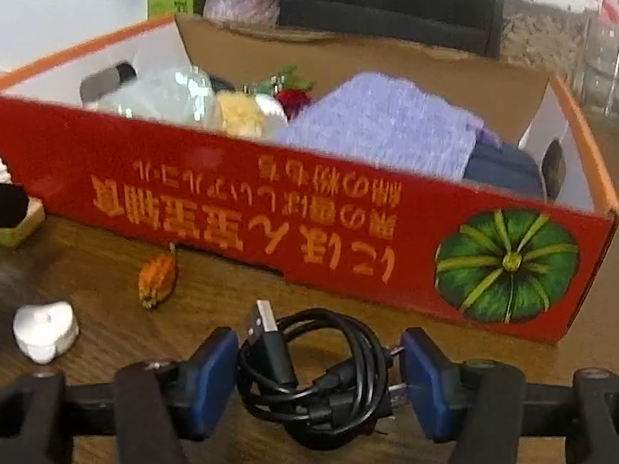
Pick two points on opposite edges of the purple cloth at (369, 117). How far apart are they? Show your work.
Physical size ≈ 9.6 cm
Opposite edges: (310, 105), (476, 141)
Size in pixels = √((476 - 310)² + (141 - 105)²) = 170 px
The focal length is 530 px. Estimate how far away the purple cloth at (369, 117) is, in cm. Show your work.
Depth = focal length × physical size / size in pixels = 530 × 9.6 / 170 = 29.9 cm
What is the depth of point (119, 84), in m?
0.36
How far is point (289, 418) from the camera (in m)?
0.13
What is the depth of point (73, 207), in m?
0.26
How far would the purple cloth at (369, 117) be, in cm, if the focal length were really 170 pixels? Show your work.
Depth = focal length × physical size / size in pixels = 170 × 9.6 / 170 = 9.6 cm
